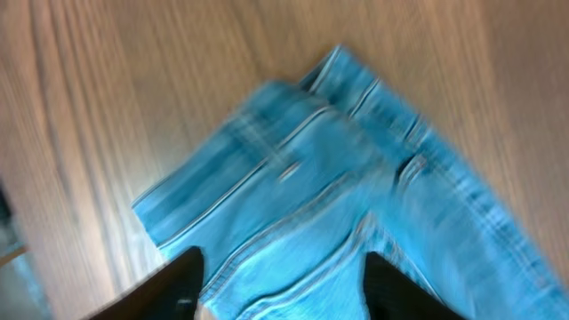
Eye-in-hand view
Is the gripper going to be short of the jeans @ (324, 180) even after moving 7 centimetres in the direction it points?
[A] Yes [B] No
[A]
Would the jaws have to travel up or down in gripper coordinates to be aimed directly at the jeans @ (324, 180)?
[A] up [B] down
[B]
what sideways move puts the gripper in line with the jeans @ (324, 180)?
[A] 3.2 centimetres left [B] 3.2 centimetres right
[B]
